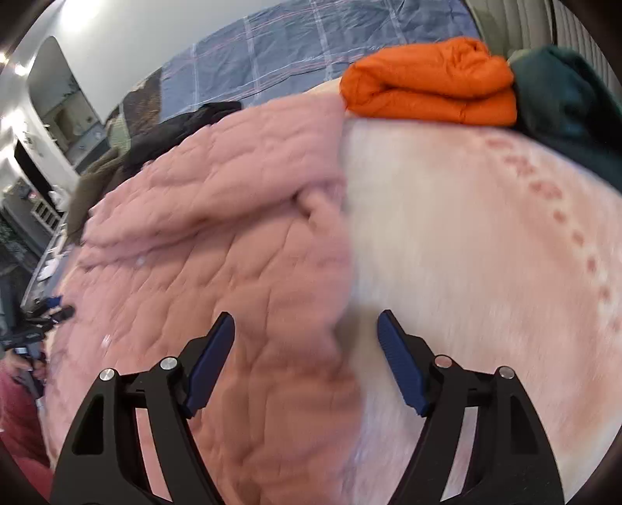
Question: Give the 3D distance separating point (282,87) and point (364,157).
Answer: 78.4 centimetres

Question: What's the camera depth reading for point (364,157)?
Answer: 18.0 centimetres

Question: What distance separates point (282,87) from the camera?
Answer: 73.6 centimetres

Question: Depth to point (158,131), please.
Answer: 32.7 centimetres

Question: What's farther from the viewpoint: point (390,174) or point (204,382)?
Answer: Point (390,174)

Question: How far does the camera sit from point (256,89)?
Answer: 78.7 centimetres

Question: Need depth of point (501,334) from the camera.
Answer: 7.7 centimetres

